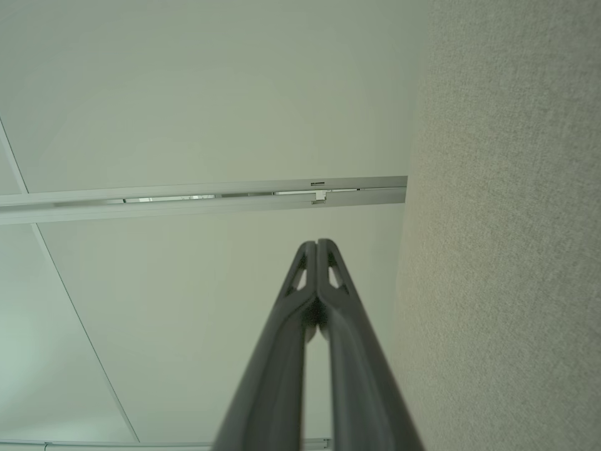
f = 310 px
The z-distance from the camera to pixel (423, 265) is 30.9 centimeters.
The z-distance from the camera to pixel (52, 143) is 58.8 centimeters.
The z-distance from the camera to pixel (432, 270) is 28.8 centimeters.
